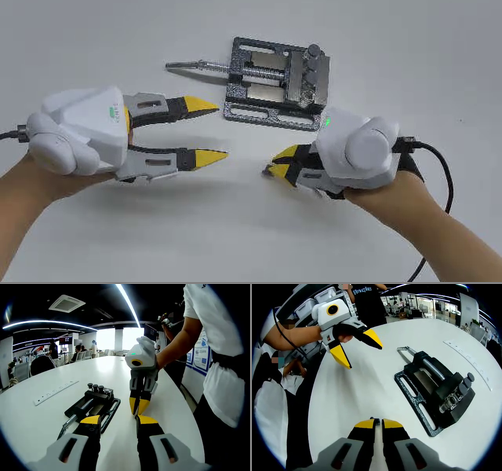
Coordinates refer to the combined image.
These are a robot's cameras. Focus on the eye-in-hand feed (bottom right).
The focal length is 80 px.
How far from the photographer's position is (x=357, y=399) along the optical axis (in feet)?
0.57

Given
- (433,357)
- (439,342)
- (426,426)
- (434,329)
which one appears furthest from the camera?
(434,329)

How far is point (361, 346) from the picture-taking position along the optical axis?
336 mm

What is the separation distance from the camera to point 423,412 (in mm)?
123

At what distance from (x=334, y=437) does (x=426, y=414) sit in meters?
0.19

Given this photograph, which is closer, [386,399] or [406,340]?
[386,399]

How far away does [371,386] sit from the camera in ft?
0.61

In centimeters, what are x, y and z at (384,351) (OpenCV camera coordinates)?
(2.0, -9.9, 26.8)

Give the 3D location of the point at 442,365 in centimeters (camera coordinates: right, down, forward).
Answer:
(16.6, -3.7, 16.5)

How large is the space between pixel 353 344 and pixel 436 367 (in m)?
0.38

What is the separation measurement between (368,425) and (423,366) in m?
0.15

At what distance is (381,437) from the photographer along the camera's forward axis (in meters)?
0.11

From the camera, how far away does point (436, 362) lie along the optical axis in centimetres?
15.3

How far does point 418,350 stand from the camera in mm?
233

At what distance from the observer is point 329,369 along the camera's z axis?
289 mm

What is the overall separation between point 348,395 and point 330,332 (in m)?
0.15

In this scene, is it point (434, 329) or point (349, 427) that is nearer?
point (349, 427)
